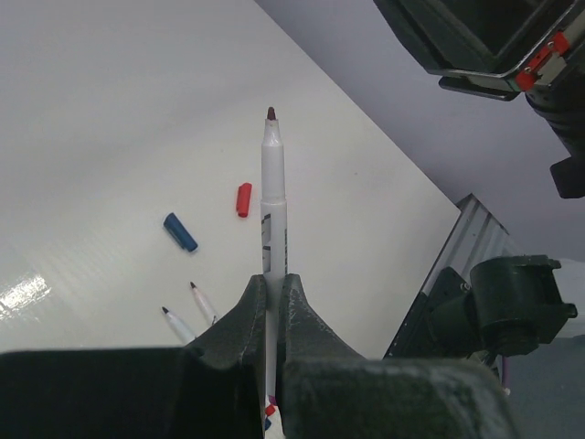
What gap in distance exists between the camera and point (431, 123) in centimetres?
60.4

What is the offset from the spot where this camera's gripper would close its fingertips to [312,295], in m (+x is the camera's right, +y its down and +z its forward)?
(0.024, 0.054, 0.237)

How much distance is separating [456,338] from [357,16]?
0.51 metres

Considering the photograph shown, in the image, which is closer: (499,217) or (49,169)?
(49,169)

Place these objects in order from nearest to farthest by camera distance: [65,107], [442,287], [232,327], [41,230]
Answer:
[232,327], [41,230], [65,107], [442,287]

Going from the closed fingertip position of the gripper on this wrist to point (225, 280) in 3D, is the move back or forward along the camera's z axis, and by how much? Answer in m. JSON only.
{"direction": "forward", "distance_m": 0.200}

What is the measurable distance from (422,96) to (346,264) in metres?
0.34

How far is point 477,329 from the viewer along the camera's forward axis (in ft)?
1.21

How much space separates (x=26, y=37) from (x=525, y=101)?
63.7cm

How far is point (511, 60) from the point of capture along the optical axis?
123mm

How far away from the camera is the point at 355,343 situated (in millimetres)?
382

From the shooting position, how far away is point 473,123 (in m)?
0.57

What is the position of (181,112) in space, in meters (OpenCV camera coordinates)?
(-0.139, -0.133, 0.425)

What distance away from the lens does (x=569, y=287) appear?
32.4cm

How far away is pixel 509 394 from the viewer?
0.45 m

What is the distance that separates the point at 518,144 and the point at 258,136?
0.40 meters

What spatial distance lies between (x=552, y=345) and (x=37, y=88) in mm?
751

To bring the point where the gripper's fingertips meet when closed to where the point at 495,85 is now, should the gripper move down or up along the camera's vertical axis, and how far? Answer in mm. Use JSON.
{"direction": "up", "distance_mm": 77}

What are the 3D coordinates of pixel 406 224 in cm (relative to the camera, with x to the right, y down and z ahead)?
(16.0, 0.3, 52.1)

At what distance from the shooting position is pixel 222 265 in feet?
1.16

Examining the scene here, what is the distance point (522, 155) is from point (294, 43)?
0.42 meters

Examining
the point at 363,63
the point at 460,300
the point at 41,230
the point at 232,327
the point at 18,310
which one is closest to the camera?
the point at 232,327

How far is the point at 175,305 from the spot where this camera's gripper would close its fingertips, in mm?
199

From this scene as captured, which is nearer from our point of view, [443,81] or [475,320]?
[443,81]

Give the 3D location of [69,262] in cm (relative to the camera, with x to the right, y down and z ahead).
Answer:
(-18.8, 3.3, 29.1)

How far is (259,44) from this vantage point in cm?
56.7

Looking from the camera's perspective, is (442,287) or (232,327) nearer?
(232,327)
